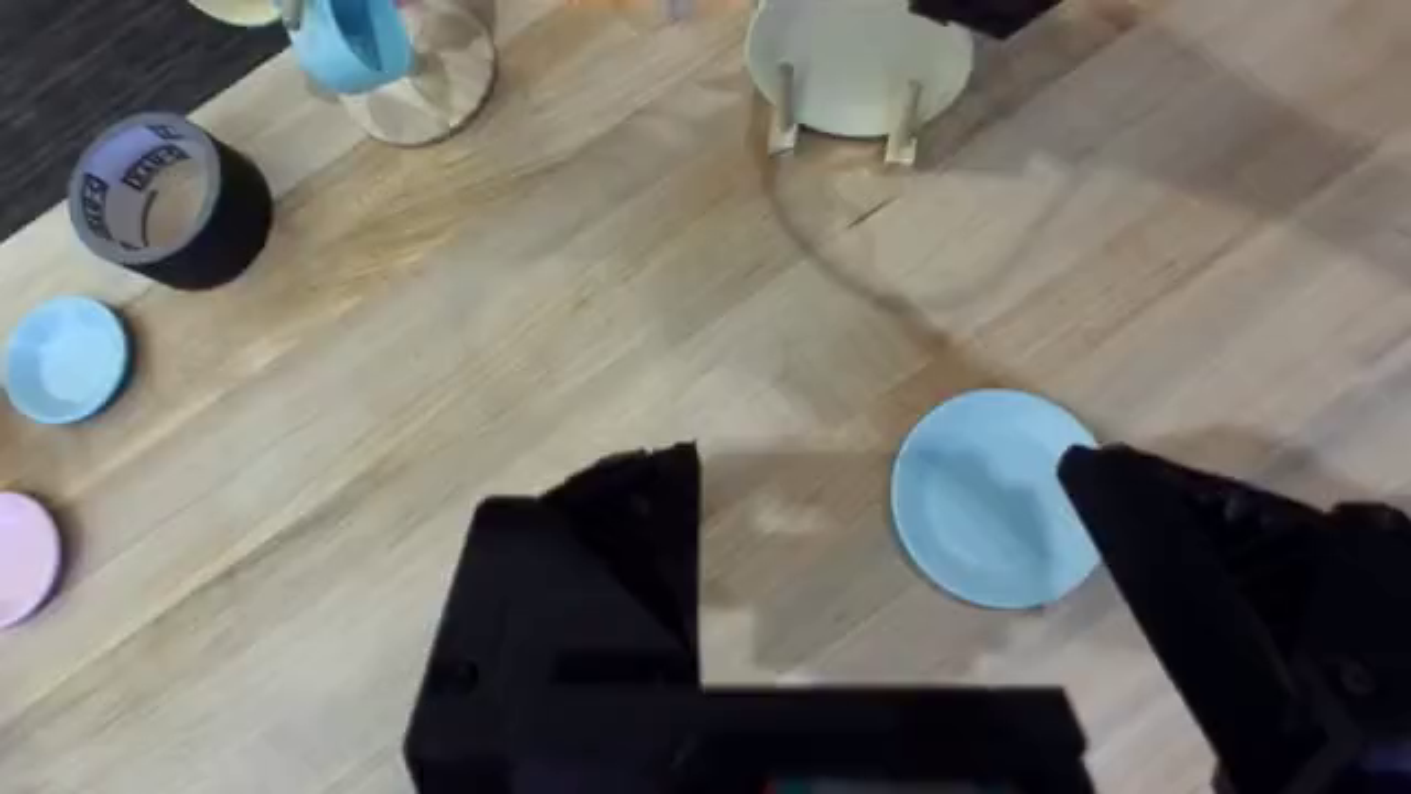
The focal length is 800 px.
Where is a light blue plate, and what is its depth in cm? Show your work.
Pixel: (993, 532)
Opposite edges: (991, 391), (995, 607)
Span in the image = √((995 - 991)² + (607 - 391)²) = 216 px
Physical span ≈ 11.3 cm
Depth = focal length × physical span / span in the image = 800 × 11.3 / 216 = 41.9 cm
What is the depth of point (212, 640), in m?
0.460
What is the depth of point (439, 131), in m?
0.493
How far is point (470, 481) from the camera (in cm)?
46.1
